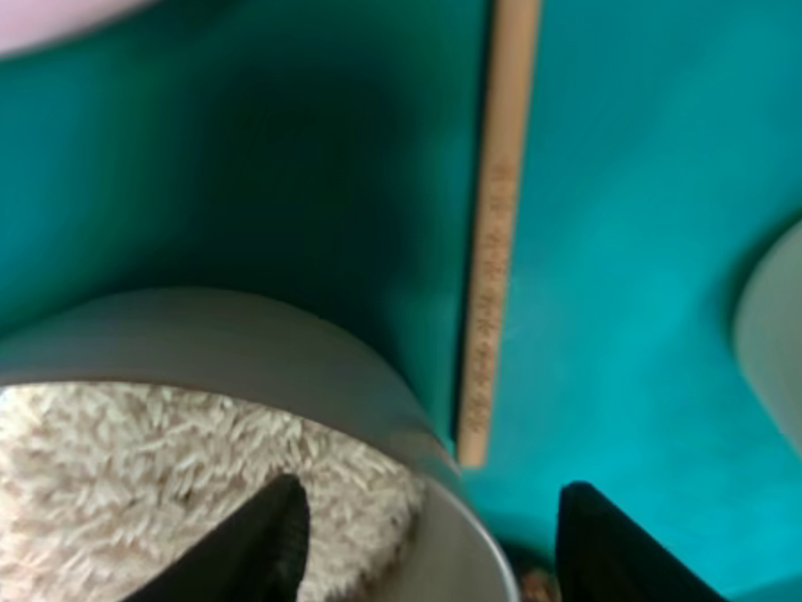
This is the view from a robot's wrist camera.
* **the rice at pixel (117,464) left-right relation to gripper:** left
